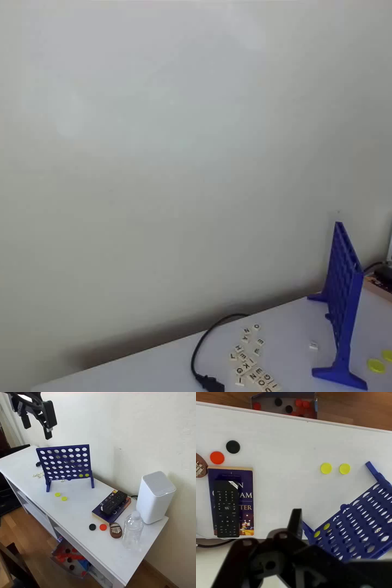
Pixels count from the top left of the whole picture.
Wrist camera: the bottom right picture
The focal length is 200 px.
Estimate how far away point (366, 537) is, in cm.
42.1
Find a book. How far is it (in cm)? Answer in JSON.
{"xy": [246, 514], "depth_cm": 56.9}
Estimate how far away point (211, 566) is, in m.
0.575
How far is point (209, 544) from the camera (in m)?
0.599
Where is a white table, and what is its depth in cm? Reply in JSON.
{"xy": [285, 473], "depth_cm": 55.0}
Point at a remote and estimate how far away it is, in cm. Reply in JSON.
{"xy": [226, 511], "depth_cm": 53.4}
